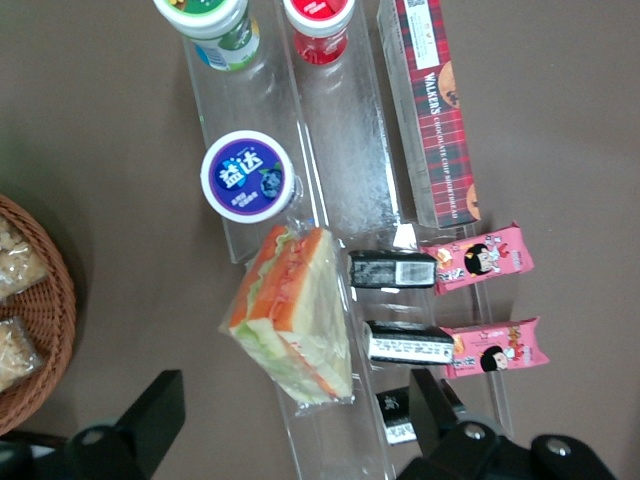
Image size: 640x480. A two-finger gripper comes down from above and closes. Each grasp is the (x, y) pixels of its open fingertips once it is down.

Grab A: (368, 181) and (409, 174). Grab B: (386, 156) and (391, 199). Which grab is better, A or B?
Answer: A

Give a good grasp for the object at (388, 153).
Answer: [[371, 161], [399, 153]]

